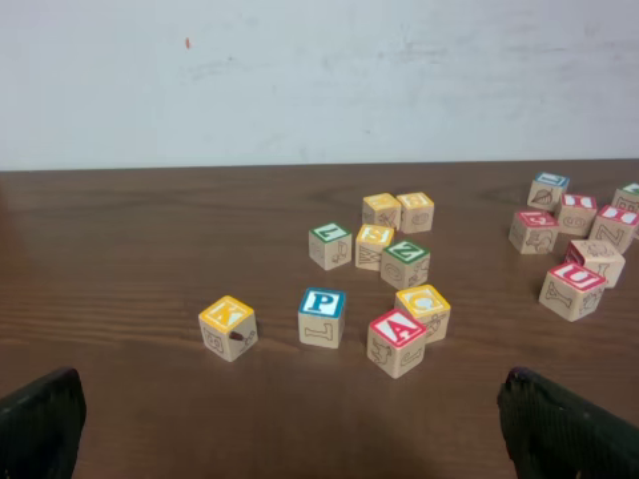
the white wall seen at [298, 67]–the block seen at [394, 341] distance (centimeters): 39.5
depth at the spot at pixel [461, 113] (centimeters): 57.6
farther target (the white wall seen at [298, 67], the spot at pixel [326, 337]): white wall seen at [298, 67]
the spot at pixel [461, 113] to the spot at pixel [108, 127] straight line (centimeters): 48.4
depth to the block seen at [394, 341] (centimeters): 28.5
